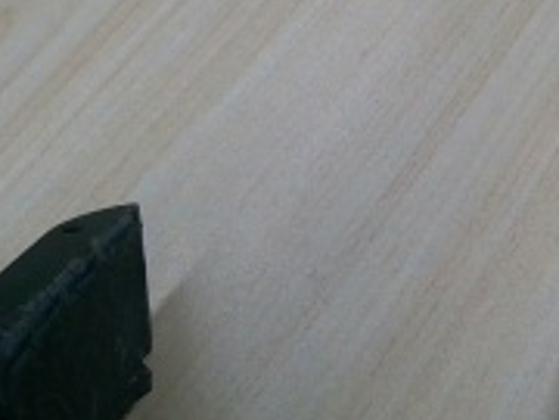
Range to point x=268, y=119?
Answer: 124 mm
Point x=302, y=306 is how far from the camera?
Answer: 108 mm
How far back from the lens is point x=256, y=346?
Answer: 106 mm
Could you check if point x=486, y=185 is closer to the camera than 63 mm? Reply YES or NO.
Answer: NO
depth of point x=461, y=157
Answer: 117 mm
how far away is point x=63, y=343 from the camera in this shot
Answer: 70 mm
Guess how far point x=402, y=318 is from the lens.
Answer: 105 mm
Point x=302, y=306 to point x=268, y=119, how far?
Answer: 36 mm
